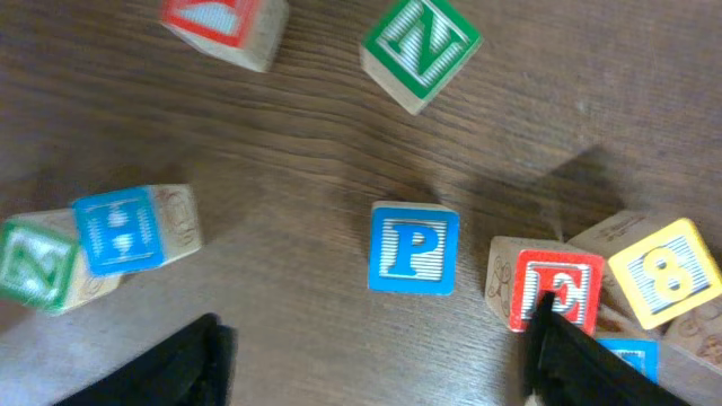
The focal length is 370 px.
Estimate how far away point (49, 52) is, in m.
0.163
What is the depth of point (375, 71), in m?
0.141
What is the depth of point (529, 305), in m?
0.130
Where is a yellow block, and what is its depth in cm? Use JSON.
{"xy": [666, 270], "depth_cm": 12.7}
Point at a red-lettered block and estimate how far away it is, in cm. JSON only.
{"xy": [231, 28], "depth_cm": 12.7}
